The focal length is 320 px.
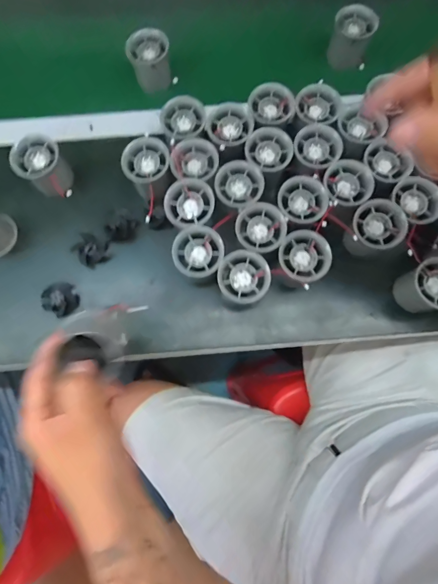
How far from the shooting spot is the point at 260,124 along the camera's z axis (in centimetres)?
38.4

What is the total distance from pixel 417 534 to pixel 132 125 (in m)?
0.529

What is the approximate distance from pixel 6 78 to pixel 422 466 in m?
0.911

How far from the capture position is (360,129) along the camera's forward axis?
381mm

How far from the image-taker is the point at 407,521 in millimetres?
266

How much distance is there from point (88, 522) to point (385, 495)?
10.38 inches

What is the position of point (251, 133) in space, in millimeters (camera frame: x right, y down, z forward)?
(39, -192, 382)

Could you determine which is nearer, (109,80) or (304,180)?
(304,180)

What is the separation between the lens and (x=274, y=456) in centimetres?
50.2

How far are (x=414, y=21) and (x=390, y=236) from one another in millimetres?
564

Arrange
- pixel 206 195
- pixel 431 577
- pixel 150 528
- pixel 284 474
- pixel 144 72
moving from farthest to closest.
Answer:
pixel 284 474, pixel 144 72, pixel 206 195, pixel 150 528, pixel 431 577

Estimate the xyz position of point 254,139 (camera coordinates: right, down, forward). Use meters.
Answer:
(0.042, -0.184, 0.382)

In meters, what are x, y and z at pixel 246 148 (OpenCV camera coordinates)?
(0.033, -0.171, 0.378)

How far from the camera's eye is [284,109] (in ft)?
1.306

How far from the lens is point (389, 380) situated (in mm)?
459

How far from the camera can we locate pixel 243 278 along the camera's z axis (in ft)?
1.168

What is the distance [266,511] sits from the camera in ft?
1.504

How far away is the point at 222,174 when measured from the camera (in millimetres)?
371

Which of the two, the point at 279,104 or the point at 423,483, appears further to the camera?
the point at 279,104

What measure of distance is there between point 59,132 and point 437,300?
1.712ft

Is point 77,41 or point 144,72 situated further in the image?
point 77,41

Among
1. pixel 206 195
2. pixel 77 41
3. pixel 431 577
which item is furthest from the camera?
pixel 77 41

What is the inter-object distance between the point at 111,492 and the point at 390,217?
0.388 metres
